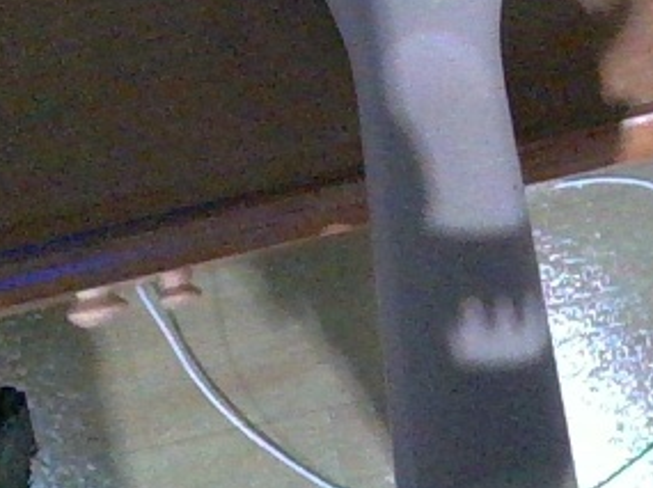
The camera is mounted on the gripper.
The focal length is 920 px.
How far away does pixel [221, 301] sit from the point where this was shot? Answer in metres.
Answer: Approx. 0.692 metres.
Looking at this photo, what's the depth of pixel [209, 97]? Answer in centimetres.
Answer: Approx. 18.4 centimetres.
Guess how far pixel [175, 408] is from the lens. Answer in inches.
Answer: Approx. 27.6 inches.
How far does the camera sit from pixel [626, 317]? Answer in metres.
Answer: Approx. 0.682 metres.
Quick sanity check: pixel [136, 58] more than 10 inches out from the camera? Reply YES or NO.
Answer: NO.
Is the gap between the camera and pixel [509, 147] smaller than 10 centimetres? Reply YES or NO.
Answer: NO.
